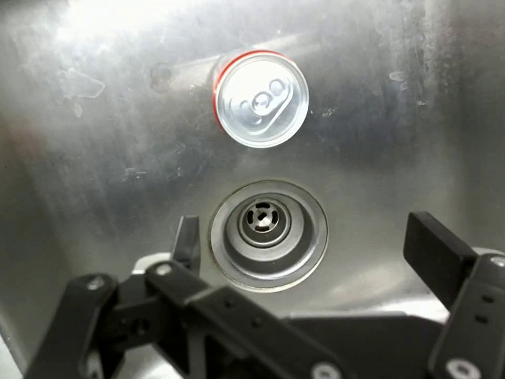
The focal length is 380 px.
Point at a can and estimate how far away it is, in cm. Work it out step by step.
Pixel: (260, 87)
Endpoints: (260, 50), (260, 148)
Size in pixels = 148 - 50 = 98 px
Actual size ≈ 5.6 cm
Distance = focal length · actual size / size in pixels = 380 · 5.6 / 98 = 21.7 cm
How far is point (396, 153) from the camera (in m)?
0.347
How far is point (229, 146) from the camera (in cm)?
33.9
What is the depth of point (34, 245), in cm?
29.4
